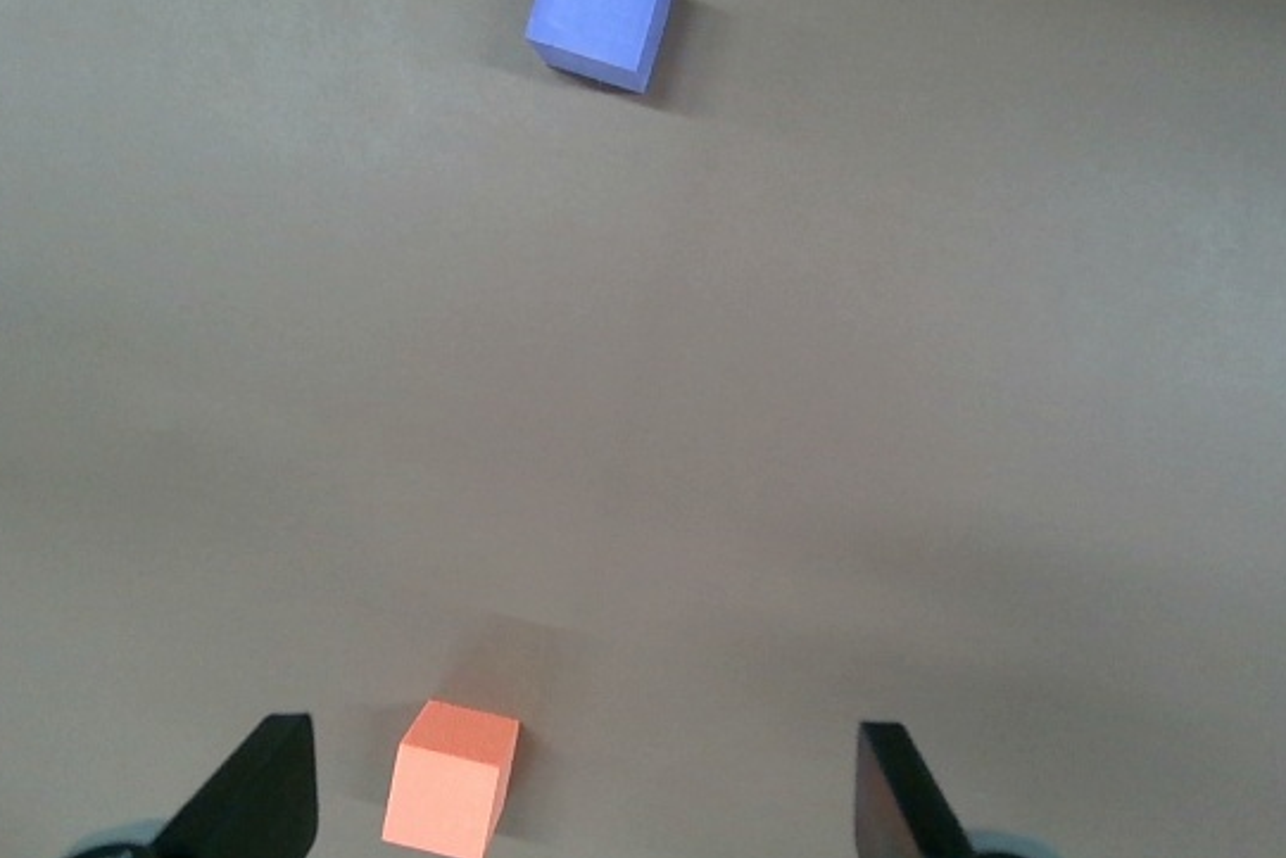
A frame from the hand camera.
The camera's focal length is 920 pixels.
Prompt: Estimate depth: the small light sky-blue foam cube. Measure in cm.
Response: approx. 46.0 cm

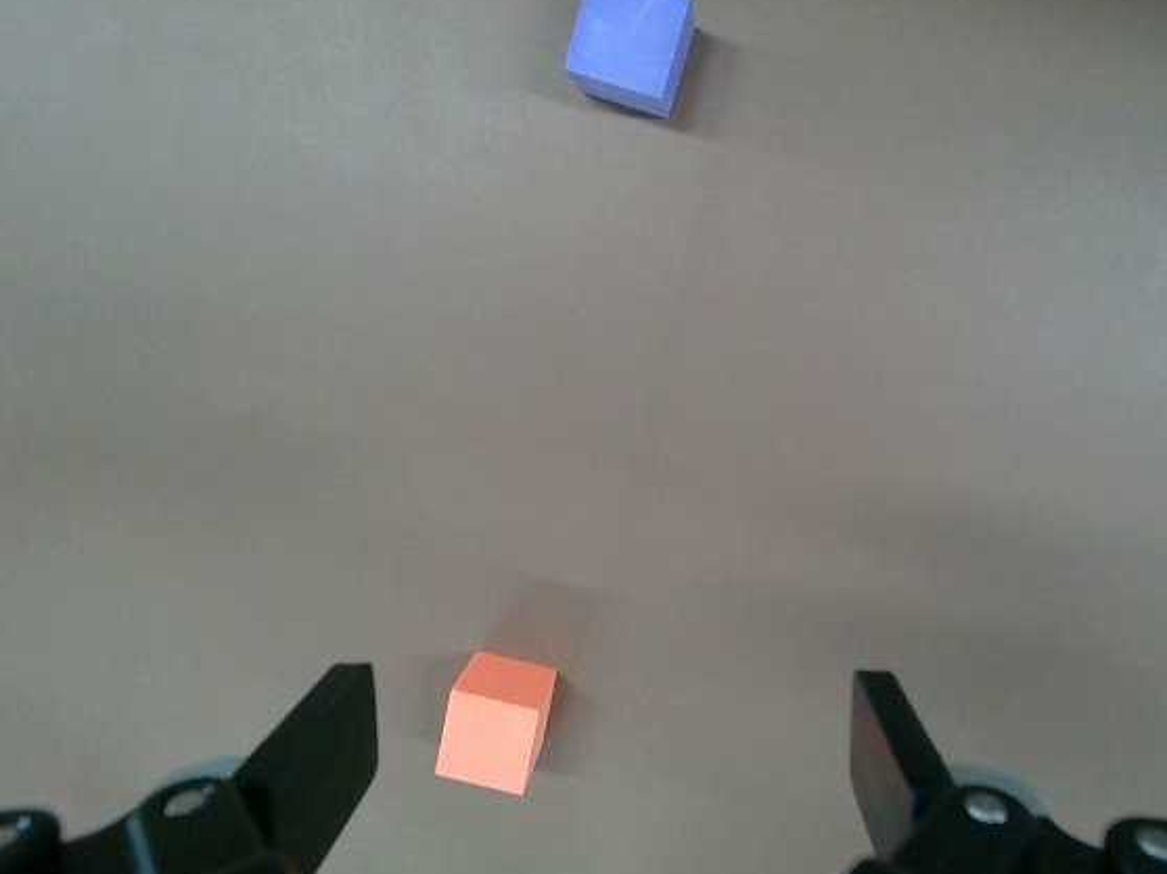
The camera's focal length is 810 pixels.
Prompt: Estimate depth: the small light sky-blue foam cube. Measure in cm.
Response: approx. 45.8 cm

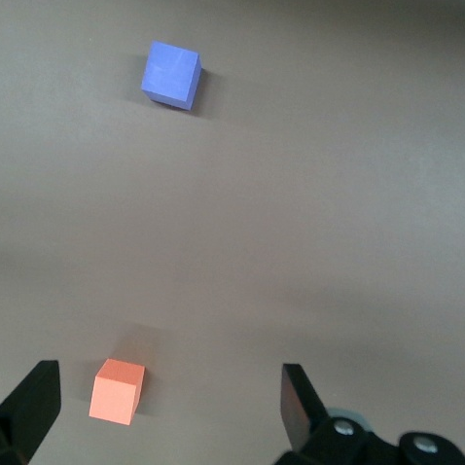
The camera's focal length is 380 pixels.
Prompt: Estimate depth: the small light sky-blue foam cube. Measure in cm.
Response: approx. 46.2 cm

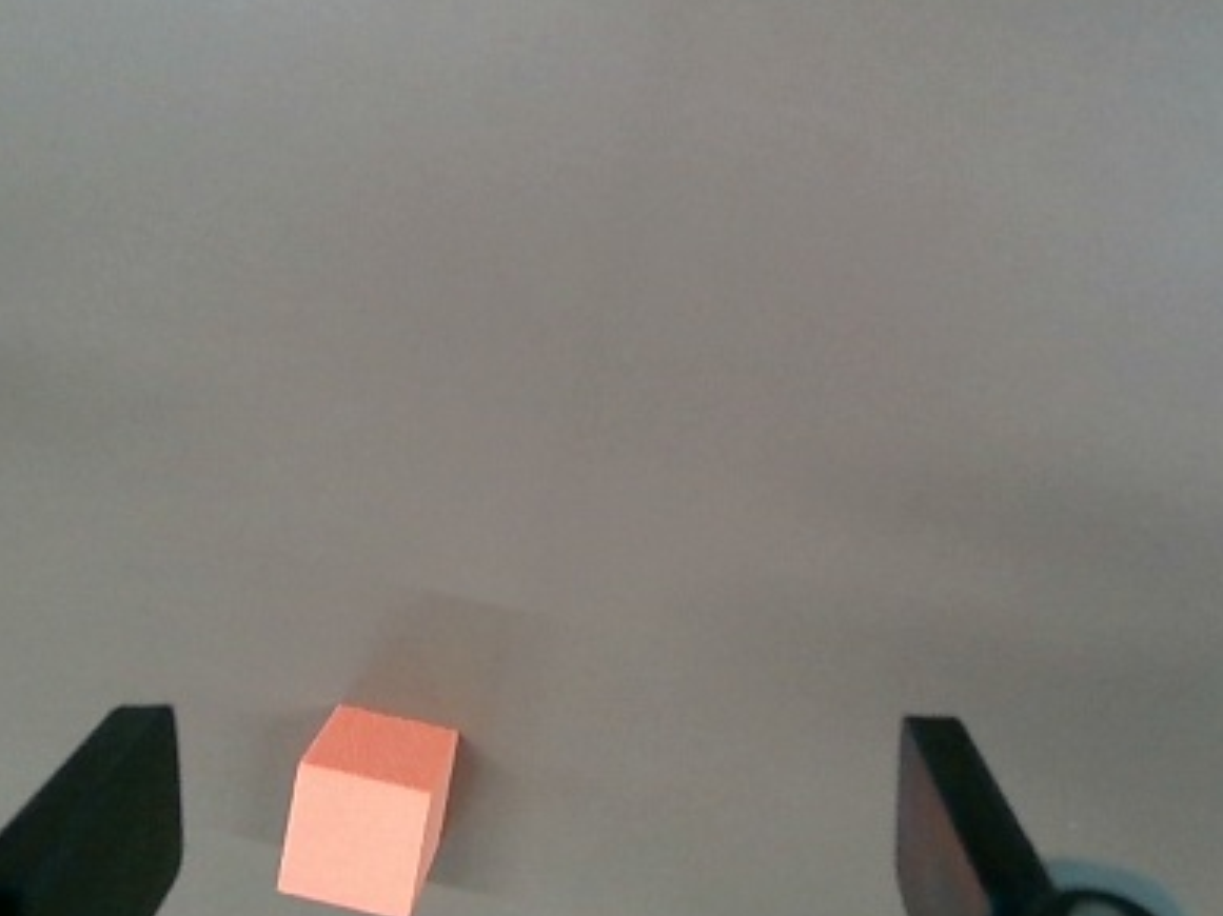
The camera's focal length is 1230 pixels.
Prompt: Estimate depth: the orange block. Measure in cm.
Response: approx. 53.7 cm

